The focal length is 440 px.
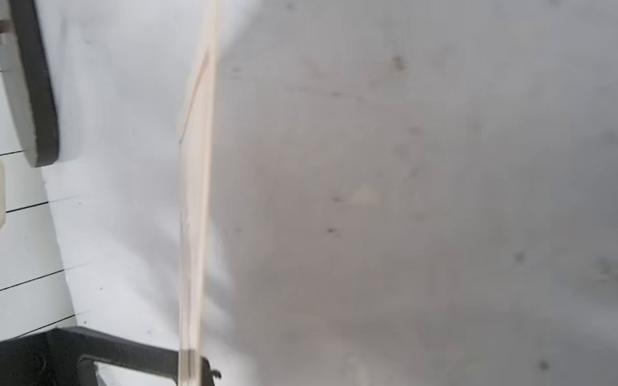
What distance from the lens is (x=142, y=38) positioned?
182 millimetres

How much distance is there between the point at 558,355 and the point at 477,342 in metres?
0.014

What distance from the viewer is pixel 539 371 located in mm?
89

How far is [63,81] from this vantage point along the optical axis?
0.288m

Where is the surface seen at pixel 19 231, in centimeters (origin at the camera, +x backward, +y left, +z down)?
(-45.2, 33.8, 3.8)

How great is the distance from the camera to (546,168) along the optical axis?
8.3 centimetres

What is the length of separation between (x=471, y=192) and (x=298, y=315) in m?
0.066

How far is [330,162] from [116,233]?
0.670 ft

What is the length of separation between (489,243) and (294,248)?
56mm

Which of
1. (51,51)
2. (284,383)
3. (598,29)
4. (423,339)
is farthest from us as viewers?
(51,51)

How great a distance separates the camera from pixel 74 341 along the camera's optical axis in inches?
6.39

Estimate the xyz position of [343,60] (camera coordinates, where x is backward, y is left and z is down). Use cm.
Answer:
(-10.9, -0.6, -2.7)

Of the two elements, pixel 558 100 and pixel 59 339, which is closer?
pixel 558 100

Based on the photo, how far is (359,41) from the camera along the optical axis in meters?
0.104

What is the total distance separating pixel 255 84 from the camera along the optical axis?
0.133 meters

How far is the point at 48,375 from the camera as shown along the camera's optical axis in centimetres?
15.7

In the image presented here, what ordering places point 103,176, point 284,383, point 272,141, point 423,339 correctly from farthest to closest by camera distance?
point 103,176
point 284,383
point 272,141
point 423,339

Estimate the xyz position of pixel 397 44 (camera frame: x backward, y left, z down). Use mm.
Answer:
(-98, -16, -26)

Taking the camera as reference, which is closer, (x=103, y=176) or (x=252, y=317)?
(x=252, y=317)

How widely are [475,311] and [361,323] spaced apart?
0.031 metres

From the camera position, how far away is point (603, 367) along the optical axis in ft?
0.267

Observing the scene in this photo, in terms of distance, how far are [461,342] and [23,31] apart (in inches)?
13.45
